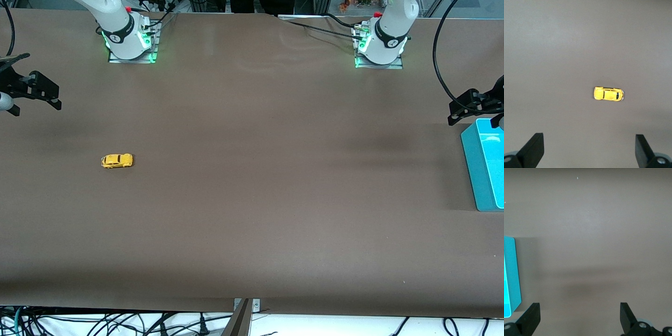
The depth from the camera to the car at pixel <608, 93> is 56.1 cm.
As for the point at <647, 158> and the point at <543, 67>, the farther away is the point at <543, 67>.
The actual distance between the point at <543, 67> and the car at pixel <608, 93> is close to 26.8 cm.
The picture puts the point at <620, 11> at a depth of 54.9 cm.
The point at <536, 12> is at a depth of 58.9 cm.
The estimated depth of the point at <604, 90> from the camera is 56.8 cm.
